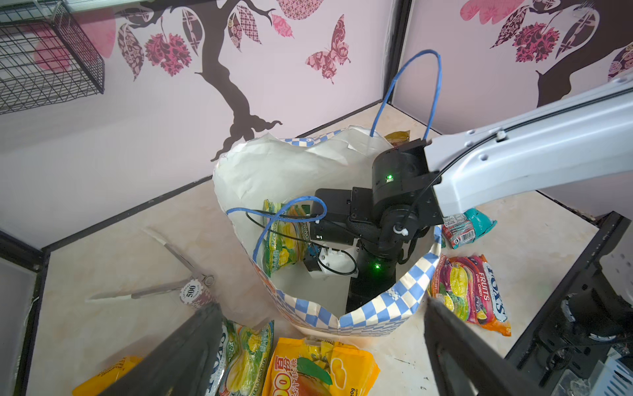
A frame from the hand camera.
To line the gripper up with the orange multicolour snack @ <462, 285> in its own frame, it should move 26.4 cm right and 24.3 cm down.
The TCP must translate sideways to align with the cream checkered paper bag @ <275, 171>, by 8.0 cm left.
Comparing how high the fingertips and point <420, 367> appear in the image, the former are higher.
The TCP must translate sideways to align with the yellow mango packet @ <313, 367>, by 0.8 cm left.
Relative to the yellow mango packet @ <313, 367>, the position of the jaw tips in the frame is higher.
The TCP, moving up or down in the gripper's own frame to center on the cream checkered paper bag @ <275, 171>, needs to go 6.9 cm down.
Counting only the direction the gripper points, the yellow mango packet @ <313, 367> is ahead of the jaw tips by 11.1 cm.
